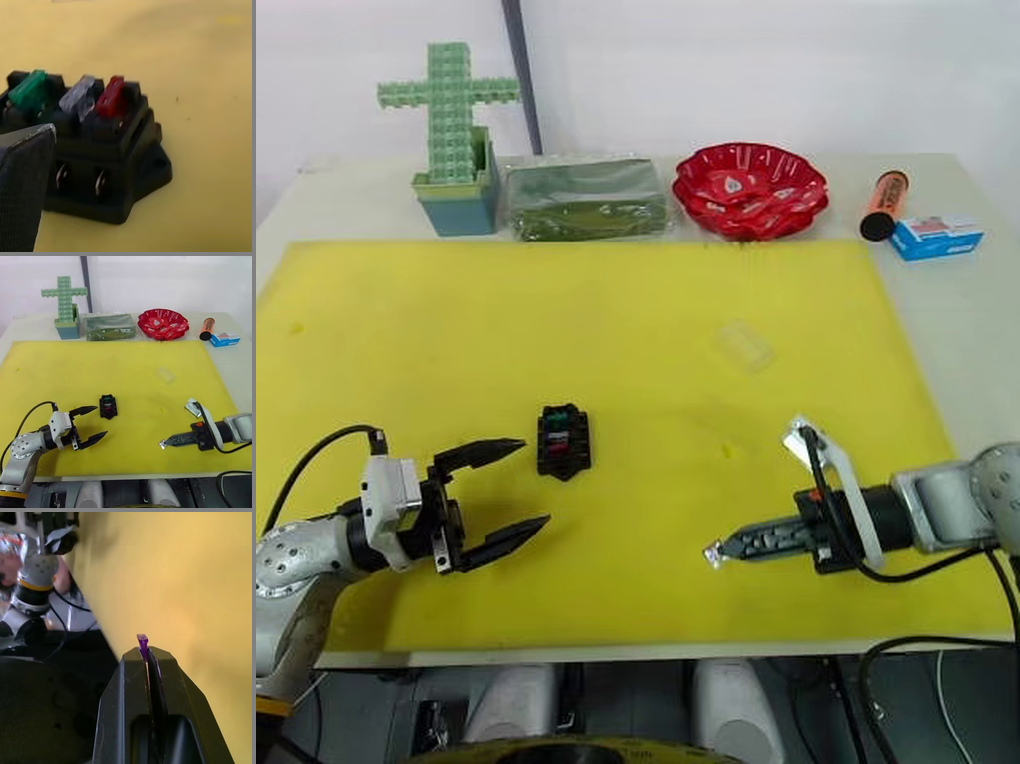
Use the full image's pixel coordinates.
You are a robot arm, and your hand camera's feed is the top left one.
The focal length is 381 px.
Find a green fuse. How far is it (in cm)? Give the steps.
Pixel: (28, 89)
Edge pixels: (23, 81), (45, 104)
Apparent size = √((45 − 23)² + (104 − 81)²) = 32 px
Physical size ≈ 1.2 cm
Depth = focal length × physical size / apparent size = 381 × 1.2 / 32 = 14.3 cm
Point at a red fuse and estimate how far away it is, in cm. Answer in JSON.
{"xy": [111, 97], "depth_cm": 13.0}
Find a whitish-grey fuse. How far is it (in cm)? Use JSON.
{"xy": [78, 95], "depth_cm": 13.4}
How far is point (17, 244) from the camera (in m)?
0.075
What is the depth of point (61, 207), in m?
0.132
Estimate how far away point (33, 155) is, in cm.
8.6
